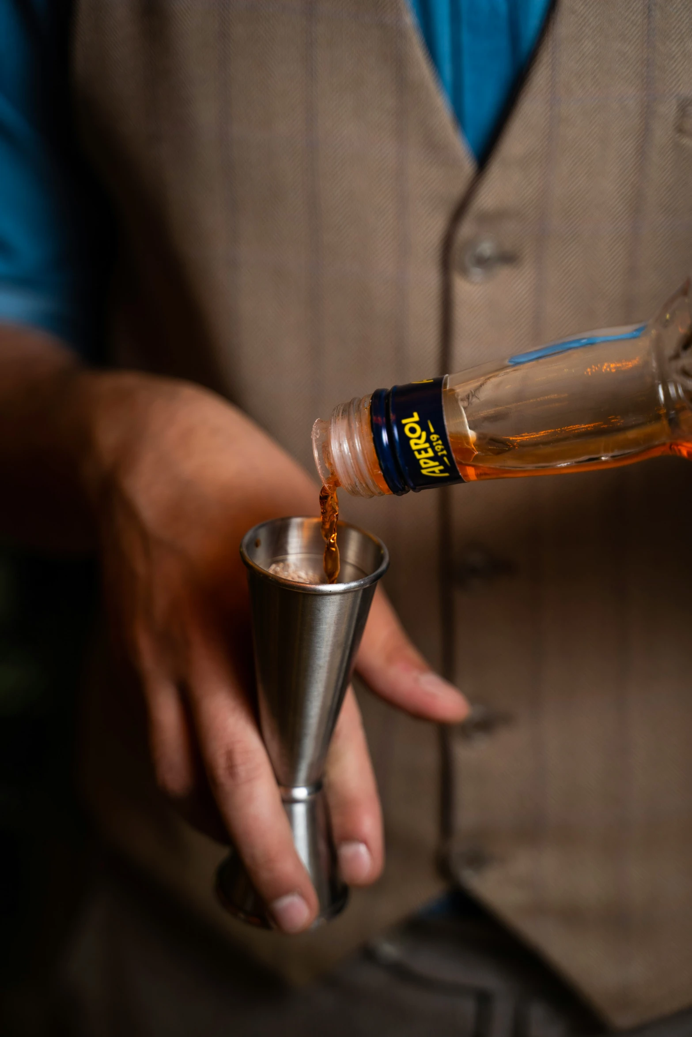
> how long the jigger rim is? Give it in cm.
About 3.9 cm
> how long is the stainless steel jigger
Give it in cm.
About 11.7 cm
> Camera-to-stainless steel jigger range? Give it in cm.
About 33.8 cm
